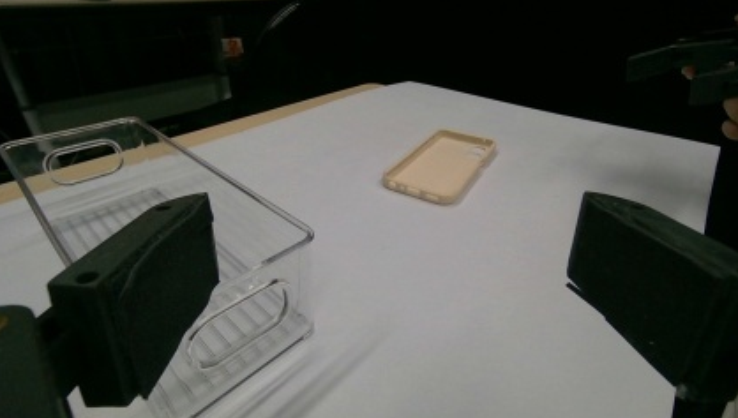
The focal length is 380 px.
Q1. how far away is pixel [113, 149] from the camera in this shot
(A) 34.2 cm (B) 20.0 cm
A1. (A)

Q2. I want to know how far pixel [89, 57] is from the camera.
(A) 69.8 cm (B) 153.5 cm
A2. (B)

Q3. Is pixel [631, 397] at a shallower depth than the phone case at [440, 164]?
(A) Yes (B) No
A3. (A)

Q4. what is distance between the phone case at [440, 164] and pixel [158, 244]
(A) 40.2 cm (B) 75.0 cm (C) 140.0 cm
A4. (A)

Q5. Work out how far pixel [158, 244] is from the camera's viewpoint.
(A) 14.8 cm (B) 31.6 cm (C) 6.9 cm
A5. (C)

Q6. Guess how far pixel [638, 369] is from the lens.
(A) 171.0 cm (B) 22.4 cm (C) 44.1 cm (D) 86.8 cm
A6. (B)

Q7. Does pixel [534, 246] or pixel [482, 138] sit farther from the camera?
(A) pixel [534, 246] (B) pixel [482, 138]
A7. (B)

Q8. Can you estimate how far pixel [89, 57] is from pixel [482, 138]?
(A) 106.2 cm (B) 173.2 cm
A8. (B)

